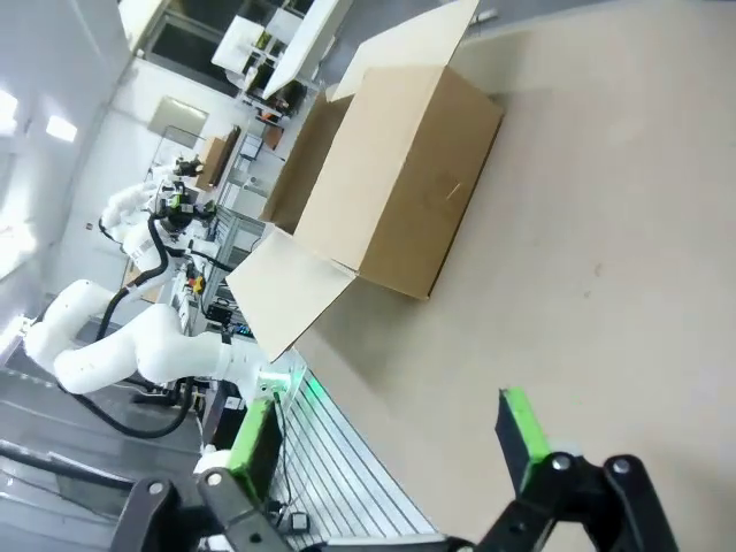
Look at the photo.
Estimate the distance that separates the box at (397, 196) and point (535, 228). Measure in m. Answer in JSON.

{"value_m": 0.142}

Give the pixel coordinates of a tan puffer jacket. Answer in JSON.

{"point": null}

